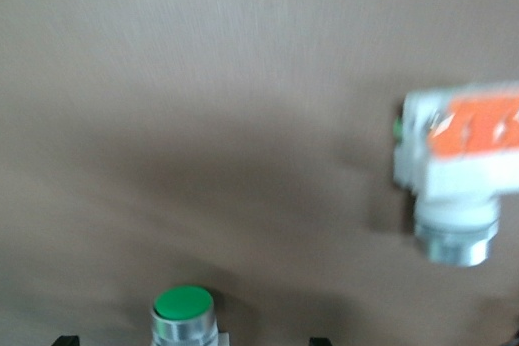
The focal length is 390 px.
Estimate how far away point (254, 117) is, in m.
0.15
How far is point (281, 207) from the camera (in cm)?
16.5
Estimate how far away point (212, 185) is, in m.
0.16
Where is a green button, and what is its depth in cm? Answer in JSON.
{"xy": [184, 302], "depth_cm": 16.6}
